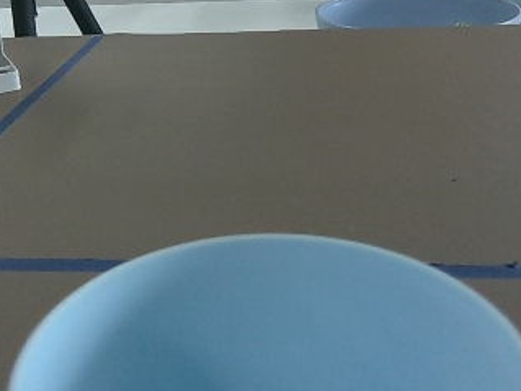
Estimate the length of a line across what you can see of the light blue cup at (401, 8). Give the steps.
Physical span ≈ 19.4 cm
Opposite edges: (317, 11), (516, 6)
Span in pixels = √((516 − 317)² + (11 − 6)²) = 199 px
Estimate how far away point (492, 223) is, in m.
0.326
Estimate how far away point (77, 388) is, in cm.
17.7
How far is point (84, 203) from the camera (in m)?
0.365
